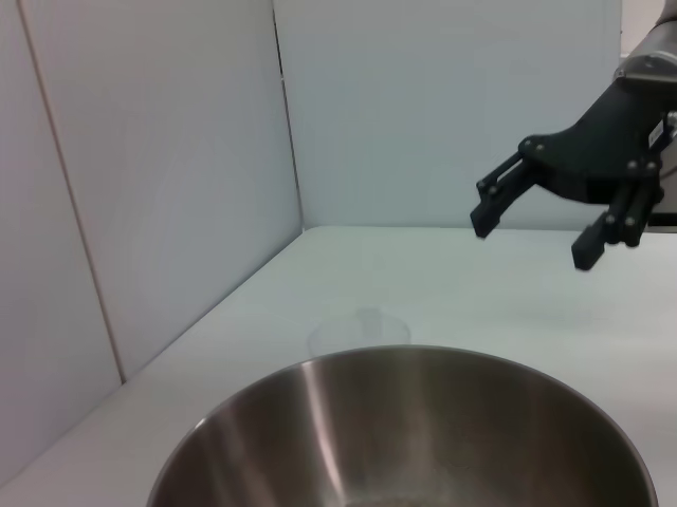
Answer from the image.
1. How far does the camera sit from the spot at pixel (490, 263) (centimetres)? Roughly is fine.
Its depth is about 71 cm.
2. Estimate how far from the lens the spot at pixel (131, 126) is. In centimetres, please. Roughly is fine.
That's 56 cm.
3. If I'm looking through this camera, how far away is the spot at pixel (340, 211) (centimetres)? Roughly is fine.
Close to 88 cm.
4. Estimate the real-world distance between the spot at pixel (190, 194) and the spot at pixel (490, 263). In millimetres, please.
Approximately 328 mm.
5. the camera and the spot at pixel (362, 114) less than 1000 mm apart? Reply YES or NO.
YES
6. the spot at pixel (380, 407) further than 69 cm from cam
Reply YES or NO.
NO
